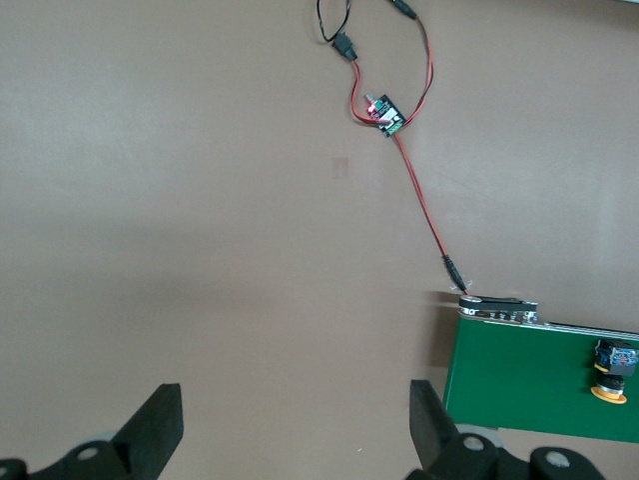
Question: Work out how far the point at (462, 117) is from the point at (504, 392). I need it in centimeters.
Answer: 38.9

Question: depth from camera for the point at (609, 41)
I need it in centimeters.
Answer: 53.9

Question: Kindly provide the distance between the point at (140, 356) and the point at (321, 407). I need it in centimeters.
Answer: 28.7

Question: What's the depth of the point at (357, 392) in this frame? I need it in centimeters.
Answer: 59.8

Question: Depth reading at the point at (321, 407)? I need it in centimeters.
Answer: 59.9

Question: How far back from the lens is the point at (98, 181)? I need it in centimeters.
Answer: 54.4

Question: Estimate depth: the point at (504, 392). I need it in centimeters.
Answer: 53.1

